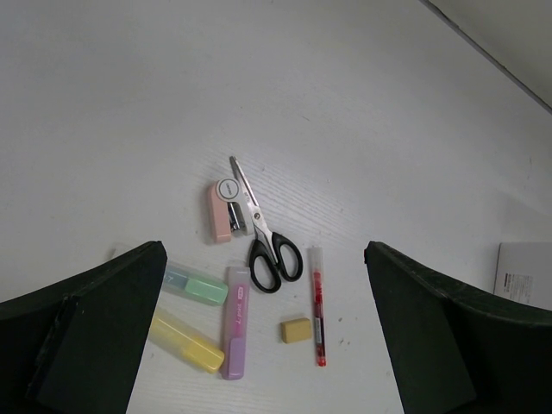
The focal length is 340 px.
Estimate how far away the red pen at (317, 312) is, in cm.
40.3
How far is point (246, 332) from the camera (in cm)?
35.8
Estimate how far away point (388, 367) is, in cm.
44.4
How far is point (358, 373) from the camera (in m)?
0.424
